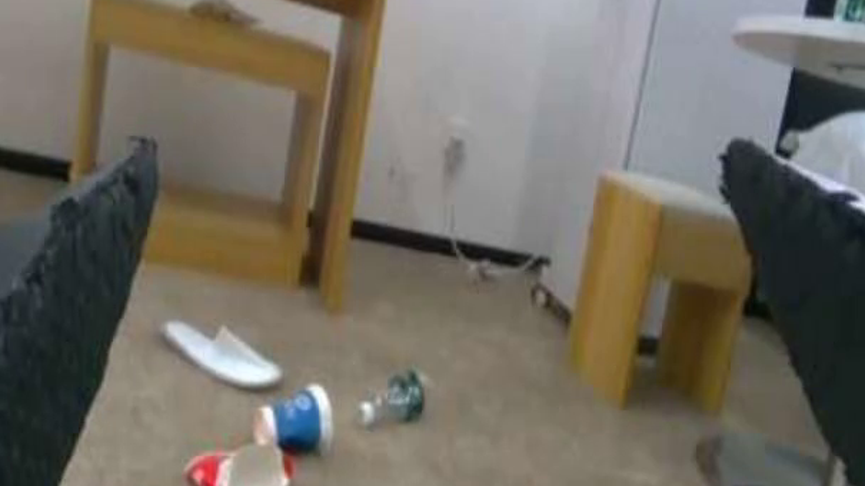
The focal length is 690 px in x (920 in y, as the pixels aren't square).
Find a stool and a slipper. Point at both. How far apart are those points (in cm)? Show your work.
Stool: at (656, 229), depth ≈ 163.1 cm
Slipper: at (223, 353), depth ≈ 130.9 cm
Gap in the image plane ≈ 96.0 cm
Depth gap = 163.1 − 130.9 = 32.2 cm
Total distance = √(gap in the image plane² + depth gap²) = √(96.0² + 32.2²) = 101.3 cm
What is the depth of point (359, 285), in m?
1.948
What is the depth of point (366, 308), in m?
1.807
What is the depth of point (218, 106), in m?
2.194
